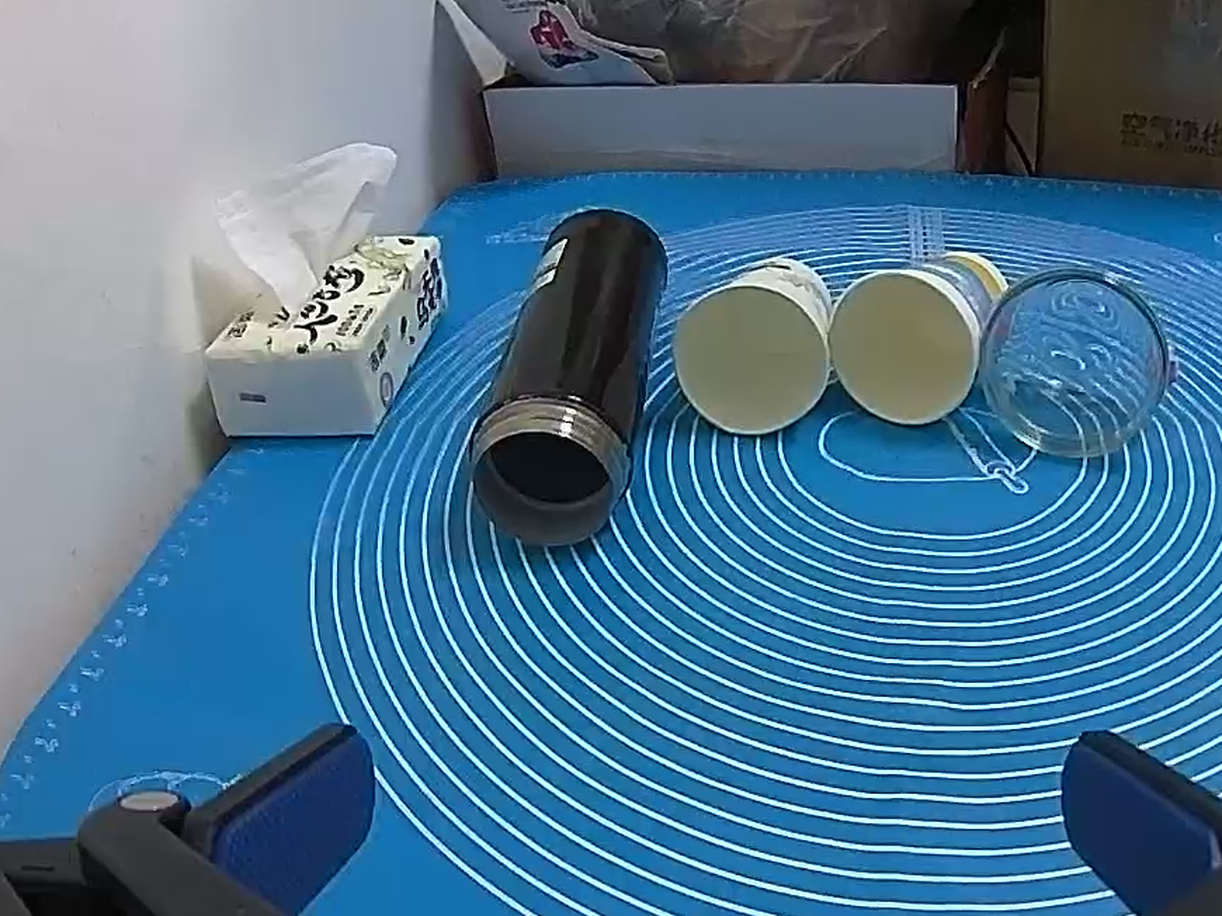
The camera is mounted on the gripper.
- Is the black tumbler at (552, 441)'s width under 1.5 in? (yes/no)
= No.
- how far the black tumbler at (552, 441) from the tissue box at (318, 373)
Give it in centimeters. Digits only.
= 15.7
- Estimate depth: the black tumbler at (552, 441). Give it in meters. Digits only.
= 0.396
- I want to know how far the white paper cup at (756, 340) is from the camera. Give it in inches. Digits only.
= 17.9
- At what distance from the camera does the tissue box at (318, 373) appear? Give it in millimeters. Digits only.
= 476
